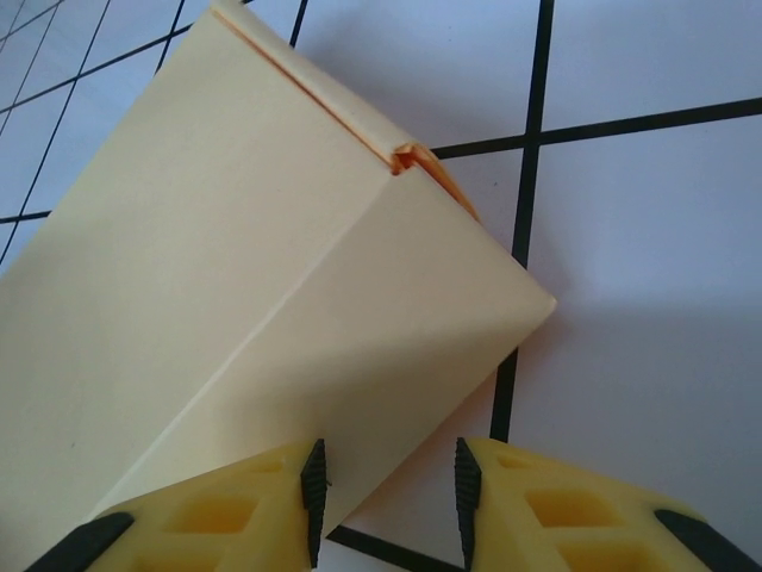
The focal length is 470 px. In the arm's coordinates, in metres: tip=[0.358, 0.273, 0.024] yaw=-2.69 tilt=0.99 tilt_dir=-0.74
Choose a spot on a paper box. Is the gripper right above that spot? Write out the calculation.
Paper box: at (263, 273)
Where the gripper would land: (413, 467)
Error right in the picture ≈ -0.010 m
Error up in the picture ≈ 0.034 m
Picture right, in the arm's axes = (cos(yaw), sin(yaw)) = (cos(-2.69), sin(-2.69)) = (-0.900, -0.436)
Picture up, in the arm's axes = (-sin(yaw), cos(yaw)) = (0.436, -0.900)
Move = error right × picture right + error up × picture up = -0.010 × (-0.900, -0.436) + 0.034 × (0.436, -0.900) = (0.024, -0.026) m
Goal = tip + move = (0.358, 0.273) + (0.024, -0.026) = (0.382, 0.247) m
Distance to move = √(0.024² + (-0.026)²) = 0.035 m
Lined up (within 0.02 m)? 0.035 ≥ 0.02, so no
